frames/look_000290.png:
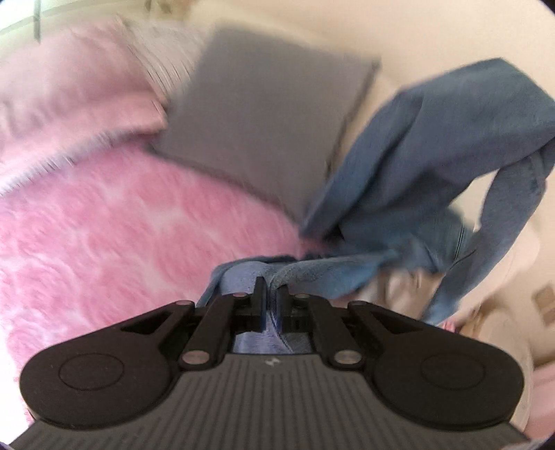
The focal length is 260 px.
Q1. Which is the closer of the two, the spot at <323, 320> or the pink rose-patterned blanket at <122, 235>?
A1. spot at <323, 320>

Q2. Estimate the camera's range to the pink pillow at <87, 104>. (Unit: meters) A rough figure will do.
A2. 0.36

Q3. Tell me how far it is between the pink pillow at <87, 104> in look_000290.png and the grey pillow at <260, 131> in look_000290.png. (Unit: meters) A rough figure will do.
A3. 0.35

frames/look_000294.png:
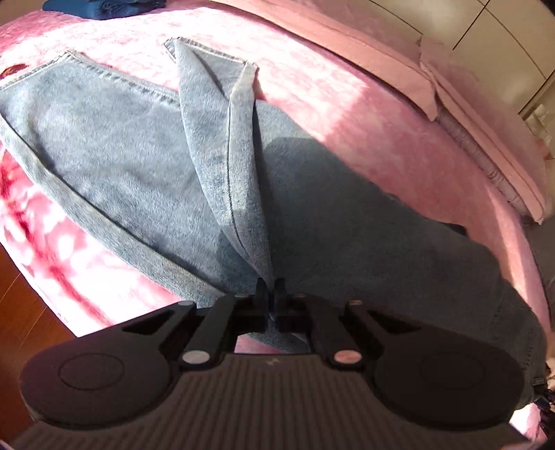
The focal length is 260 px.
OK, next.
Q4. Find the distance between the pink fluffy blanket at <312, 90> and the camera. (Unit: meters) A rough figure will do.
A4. 0.40

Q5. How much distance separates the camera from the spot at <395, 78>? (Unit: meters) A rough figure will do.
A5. 0.53

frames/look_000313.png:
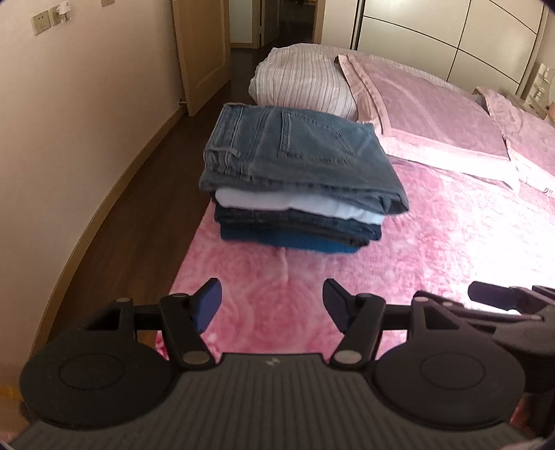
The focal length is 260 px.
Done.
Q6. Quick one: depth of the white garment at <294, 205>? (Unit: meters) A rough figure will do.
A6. 0.38

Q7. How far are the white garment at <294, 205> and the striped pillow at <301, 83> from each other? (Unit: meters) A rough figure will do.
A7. 0.52

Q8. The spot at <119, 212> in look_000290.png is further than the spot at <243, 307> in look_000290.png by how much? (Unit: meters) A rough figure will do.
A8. 0.32

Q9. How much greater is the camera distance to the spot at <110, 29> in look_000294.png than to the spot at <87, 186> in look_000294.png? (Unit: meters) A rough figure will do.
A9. 0.14

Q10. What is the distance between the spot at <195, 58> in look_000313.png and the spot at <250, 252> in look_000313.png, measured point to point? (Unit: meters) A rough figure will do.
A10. 1.56

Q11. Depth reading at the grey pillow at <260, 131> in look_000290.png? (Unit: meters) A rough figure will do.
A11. 0.45

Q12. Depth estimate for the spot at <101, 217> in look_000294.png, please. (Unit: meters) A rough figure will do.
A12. 0.15

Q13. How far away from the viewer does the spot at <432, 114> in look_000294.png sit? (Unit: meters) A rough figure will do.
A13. 0.55

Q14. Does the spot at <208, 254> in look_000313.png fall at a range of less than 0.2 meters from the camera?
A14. No.

